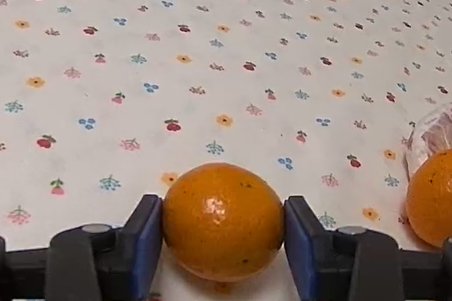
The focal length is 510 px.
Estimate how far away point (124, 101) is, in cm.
22.7
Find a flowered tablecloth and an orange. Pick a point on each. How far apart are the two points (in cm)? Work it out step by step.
Flowered tablecloth: pixel (163, 13), depth: about 30.1 cm
Orange: pixel (223, 221), depth: about 13.9 cm
Gap across the image: about 9.0 cm
Depth gap = 30.1 - 13.9 = 16.2 cm
Distance = sqrt(gap across the image^2 + depth gap^2) = sqrt(9.0^2 + 16.2^2) = 18.5 cm
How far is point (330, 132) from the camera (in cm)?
25.1
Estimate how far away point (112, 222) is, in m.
0.173
